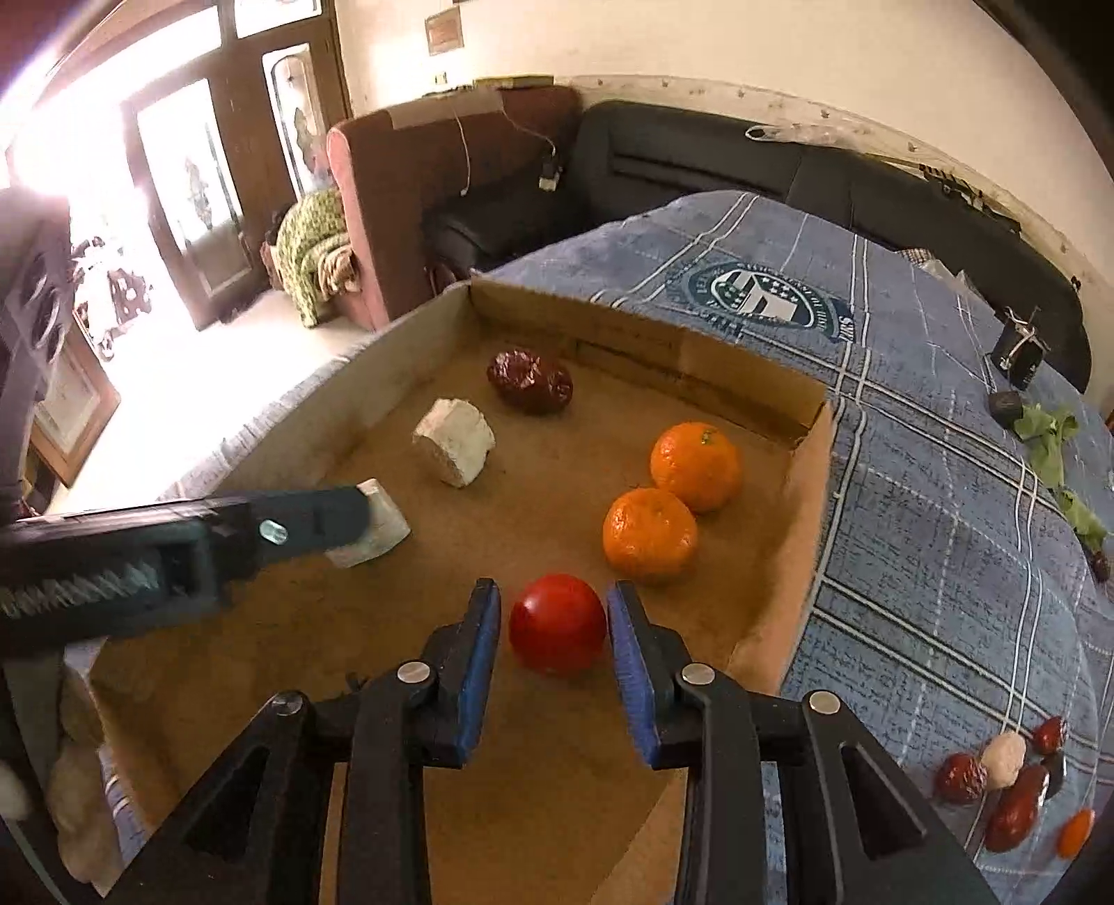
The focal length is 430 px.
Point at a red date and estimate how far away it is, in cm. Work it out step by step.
Pixel: (535, 384)
Opposite edges: (519, 410), (539, 355)
Size in pixels = sqrt((539 - 519)**2 + (410 - 355)**2) = 59 px
Physical size ~ 2.7 cm
Depth = focal length * physical size / size in pixels = 430 * 2.7 / 59 = 19.7 cm
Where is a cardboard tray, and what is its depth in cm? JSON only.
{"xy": [555, 793], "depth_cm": 10.6}
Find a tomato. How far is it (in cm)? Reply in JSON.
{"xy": [558, 624], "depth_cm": 11.6}
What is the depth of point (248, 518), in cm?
8.4
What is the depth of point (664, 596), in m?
0.144
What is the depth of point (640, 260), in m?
0.309
